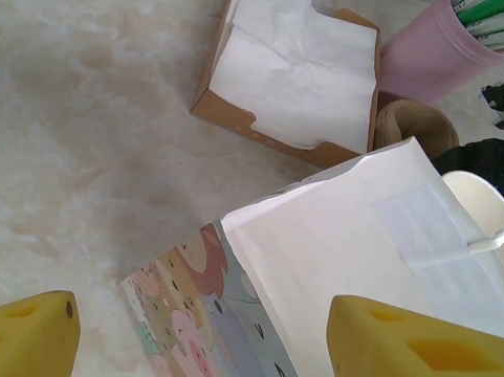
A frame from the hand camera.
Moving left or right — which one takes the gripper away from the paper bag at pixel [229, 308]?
left
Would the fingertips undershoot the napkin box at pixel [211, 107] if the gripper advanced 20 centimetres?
yes
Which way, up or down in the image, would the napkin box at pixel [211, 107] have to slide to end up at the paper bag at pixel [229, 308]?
down
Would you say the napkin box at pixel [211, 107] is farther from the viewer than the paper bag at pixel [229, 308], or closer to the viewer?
farther
